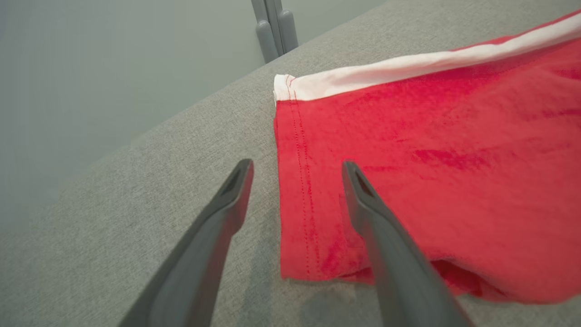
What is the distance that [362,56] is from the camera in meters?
0.220

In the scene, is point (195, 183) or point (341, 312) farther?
point (195, 183)

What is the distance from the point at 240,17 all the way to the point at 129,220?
20.06 inches

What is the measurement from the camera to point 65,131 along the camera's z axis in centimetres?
45.0

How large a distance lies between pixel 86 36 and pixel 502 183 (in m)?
0.587

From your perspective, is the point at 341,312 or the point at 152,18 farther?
the point at 152,18

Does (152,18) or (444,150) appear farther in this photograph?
(152,18)

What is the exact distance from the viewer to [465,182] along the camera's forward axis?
12.0cm

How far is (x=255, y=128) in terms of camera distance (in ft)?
0.622

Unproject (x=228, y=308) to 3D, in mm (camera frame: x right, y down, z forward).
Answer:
(-33, 83, 119)

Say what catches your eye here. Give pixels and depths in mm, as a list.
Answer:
- stitched leg hem [299, 182]: 144 mm

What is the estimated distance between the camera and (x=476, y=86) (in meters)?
0.157

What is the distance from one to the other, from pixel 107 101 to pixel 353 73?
52.9 cm

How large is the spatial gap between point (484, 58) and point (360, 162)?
4.57 inches

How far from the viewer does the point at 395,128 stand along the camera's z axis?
156 millimetres

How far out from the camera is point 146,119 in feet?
1.764

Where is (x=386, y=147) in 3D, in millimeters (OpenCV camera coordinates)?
(65, -7, 149)

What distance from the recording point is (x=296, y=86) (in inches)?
7.22
